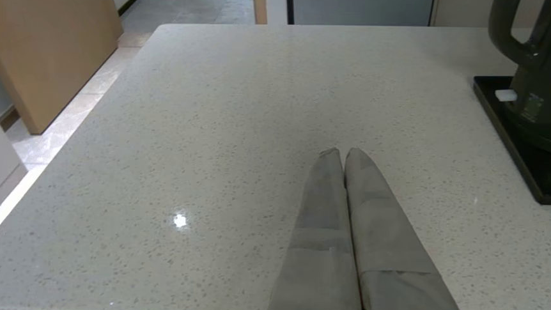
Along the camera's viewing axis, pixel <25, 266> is 38.5 centimetres out.
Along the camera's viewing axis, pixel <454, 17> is 172.3 centimetres out.
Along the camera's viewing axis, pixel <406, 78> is 60.8 centimetres out.
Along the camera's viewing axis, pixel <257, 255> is 37.9 centimetres out.
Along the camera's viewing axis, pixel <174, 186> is 45.7 centimetres out.
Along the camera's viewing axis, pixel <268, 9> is 176.5 centimetres out.
